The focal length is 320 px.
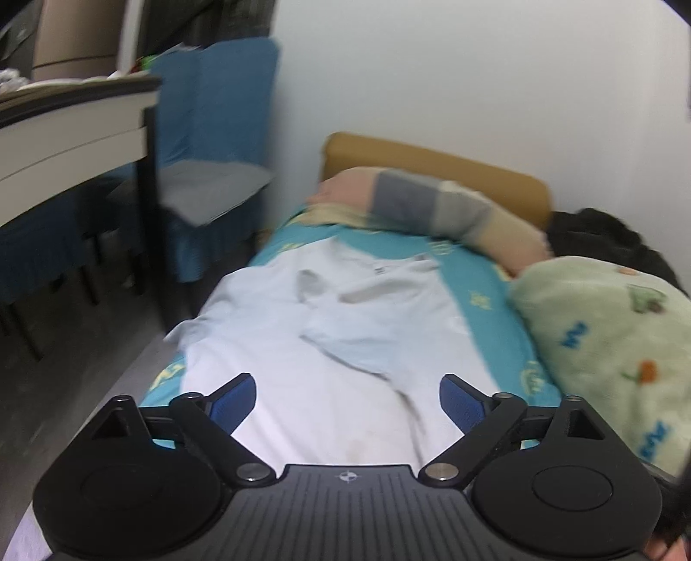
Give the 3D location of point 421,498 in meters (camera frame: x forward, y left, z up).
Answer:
(0.051, -0.014, -0.037)

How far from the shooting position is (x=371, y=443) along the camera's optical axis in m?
0.31

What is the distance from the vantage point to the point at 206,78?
910 millimetres

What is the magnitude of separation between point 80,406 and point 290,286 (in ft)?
2.40

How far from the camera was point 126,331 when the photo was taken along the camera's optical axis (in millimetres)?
886

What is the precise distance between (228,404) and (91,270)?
147.3cm

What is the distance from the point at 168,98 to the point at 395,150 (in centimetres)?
99.1

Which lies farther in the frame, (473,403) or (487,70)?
(487,70)

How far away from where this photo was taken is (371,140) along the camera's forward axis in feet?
3.33

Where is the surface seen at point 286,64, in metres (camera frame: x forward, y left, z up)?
(0.989, 0.239, 0.907)

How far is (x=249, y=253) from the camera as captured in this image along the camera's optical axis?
1208 mm

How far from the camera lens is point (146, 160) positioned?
23.39 inches

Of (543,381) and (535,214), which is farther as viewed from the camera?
(535,214)

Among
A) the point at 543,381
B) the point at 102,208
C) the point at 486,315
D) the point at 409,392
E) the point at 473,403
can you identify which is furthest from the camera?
the point at 102,208

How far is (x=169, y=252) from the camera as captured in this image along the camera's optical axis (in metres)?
0.80

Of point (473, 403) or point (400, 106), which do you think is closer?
point (473, 403)

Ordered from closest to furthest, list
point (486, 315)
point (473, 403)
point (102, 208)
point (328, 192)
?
point (473, 403) → point (486, 315) → point (328, 192) → point (102, 208)

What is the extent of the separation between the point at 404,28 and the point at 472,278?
935 mm

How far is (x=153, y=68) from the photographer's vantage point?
976 mm

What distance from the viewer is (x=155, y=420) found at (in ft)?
0.27

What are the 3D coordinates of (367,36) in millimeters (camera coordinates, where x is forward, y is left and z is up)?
(873, -71, 951)

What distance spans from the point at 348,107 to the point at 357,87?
88mm

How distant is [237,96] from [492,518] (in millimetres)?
1210
